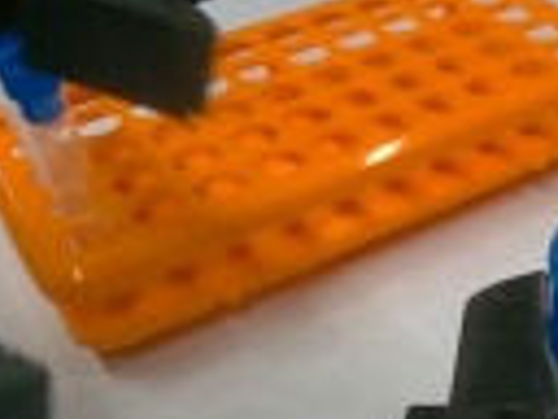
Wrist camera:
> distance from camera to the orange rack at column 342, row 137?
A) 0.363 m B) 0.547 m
A)
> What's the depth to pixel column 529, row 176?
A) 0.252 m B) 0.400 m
B)
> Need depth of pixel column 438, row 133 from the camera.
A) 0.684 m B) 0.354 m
B)
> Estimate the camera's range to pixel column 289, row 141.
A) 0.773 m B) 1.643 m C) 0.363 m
C)
